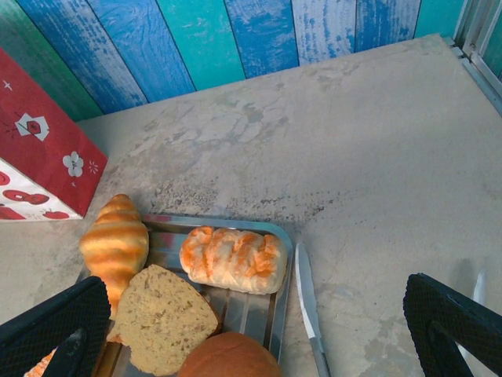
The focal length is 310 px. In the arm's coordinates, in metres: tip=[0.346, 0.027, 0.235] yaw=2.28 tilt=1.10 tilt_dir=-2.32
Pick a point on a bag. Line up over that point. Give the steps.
Bag: pixel (51, 165)
Going straight down, the gripper lands at: (314, 361)
Gap right in the image ≈ -0.306 m
Gap up in the image ≈ 0.219 m
Image right, in the arm's axes = (cos(yaw), sin(yaw)) = (cos(2.28), sin(2.28)) = (-0.651, 0.759)
Image up, in the arm's axes = (-sin(yaw), cos(yaw)) = (-0.759, -0.651)
Move = gap right × image right + gap up × image up = -0.306 × (-0.651, 0.759) + 0.219 × (-0.759, -0.651) = (0.033, -0.375) m
New position = tip + move = (0.346, 0.027) + (0.033, -0.375) = (0.379, -0.348) m
Distance to move = √(0.033² + (-0.375)²) = 0.376 m
Already lined up (within 0.02 m)? 0.376 ≥ 0.02, so no
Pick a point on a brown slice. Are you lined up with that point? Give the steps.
Brown slice: pixel (165, 320)
Going straight down, the gripper lands at: (314, 361)
Gap right in the image ≈ -0.143 m
Gap up in the image ≈ 0.037 m
Image right, in the arm's axes = (cos(yaw), sin(yaw)) = (cos(2.28), sin(2.28)) = (-0.651, 0.759)
Image up, in the arm's axes = (-sin(yaw), cos(yaw)) = (-0.759, -0.651)
Move = gap right × image right + gap up × image up = -0.143 × (-0.651, 0.759) + 0.037 × (-0.759, -0.651) = (0.065, -0.133) m
New position = tip + move = (0.346, 0.027) + (0.065, -0.133) = (0.411, -0.106) m
Distance to move = √(0.065² + (-0.133)²) = 0.148 m
Lined up (within 0.02 m)? 0.148 ≥ 0.02, so no
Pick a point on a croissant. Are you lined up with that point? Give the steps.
Croissant: pixel (114, 247)
Going straight down, the gripper lands at: (314, 361)
Gap right in the image ≈ -0.208 m
Gap up in the image ≈ 0.112 m
Image right, in the arm's axes = (cos(yaw), sin(yaw)) = (cos(2.28), sin(2.28)) = (-0.651, 0.759)
Image up, in the arm's axes = (-sin(yaw), cos(yaw)) = (-0.759, -0.651)
Move = gap right × image right + gap up × image up = -0.208 × (-0.651, 0.759) + 0.112 × (-0.759, -0.651) = (0.050, -0.231) m
New position = tip + move = (0.346, 0.027) + (0.050, -0.231) = (0.396, -0.204) m
Distance to move = √(0.050² + (-0.231)²) = 0.236 m
Lined up (within 0.02 m)? 0.236 ≥ 0.02, so no
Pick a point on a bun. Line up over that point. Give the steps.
Bun: pixel (239, 261)
Going straight down, the gripper lands at: (314, 361)
Gap right in the image ≈ -0.057 m
Gap up in the image ≈ 0.081 m
Image right, in the arm's axes = (cos(yaw), sin(yaw)) = (cos(2.28), sin(2.28)) = (-0.651, 0.759)
Image up, in the arm's axes = (-sin(yaw), cos(yaw)) = (-0.759, -0.651)
Move = gap right × image right + gap up × image up = -0.057 × (-0.651, 0.759) + 0.081 × (-0.759, -0.651) = (-0.024, -0.096) m
New position = tip + move = (0.346, 0.027) + (-0.024, -0.096) = (0.322, -0.069) m
Distance to move = √((-0.024)² + (-0.096)²) = 0.099 m
Already lined up (within 0.02 m)? 0.099 ≥ 0.02, so no
